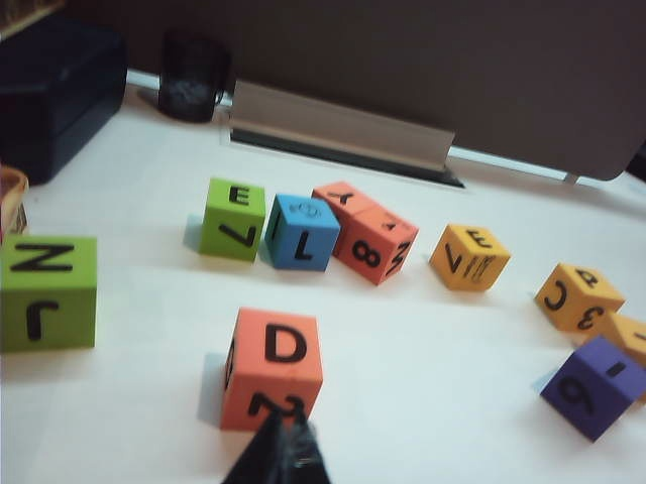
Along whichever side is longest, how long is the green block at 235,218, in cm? 7
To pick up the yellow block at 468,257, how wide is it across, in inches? 3
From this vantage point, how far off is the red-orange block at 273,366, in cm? 26
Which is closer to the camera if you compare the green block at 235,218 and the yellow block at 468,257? green block
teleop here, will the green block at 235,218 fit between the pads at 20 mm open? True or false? false
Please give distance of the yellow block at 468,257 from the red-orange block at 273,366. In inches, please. 10
